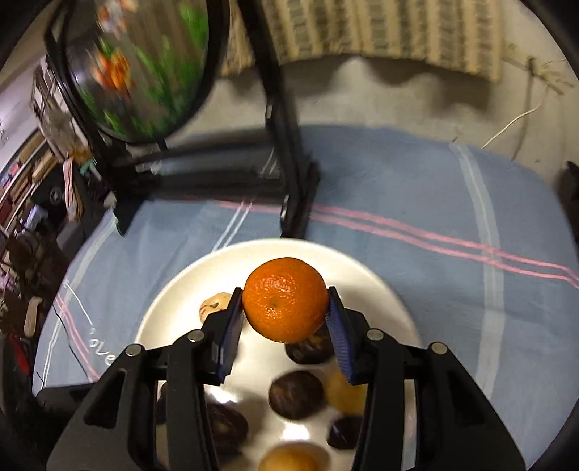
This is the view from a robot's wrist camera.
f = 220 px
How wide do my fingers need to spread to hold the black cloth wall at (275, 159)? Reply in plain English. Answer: I can't spot any black cloth wall.
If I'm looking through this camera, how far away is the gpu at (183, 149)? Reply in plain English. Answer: I don't see the gpu anywhere in the frame.
